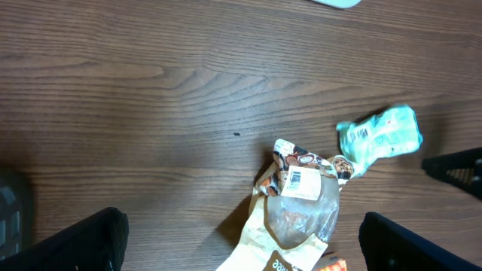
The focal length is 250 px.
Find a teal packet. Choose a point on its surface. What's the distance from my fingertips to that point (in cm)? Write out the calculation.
Where the fingertips would meet: pixel (239, 222), depth ≈ 9.5 cm
Teal packet: pixel (385, 136), depth ≈ 33.9 cm
Forward = object depth − fingertip depth = 33.9 − 9.5 = 24.4 cm
Right of the fingertips ≈ 20.2 cm
Down from the fingertips ≈ -3.3 cm
Straight-line distance = √(forward² + right² + down²) = √(24.4² + 20.2² + (-3.3)²) = 31.8 cm
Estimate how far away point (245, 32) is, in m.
0.32
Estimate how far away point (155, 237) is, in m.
0.31
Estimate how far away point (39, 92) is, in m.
0.27
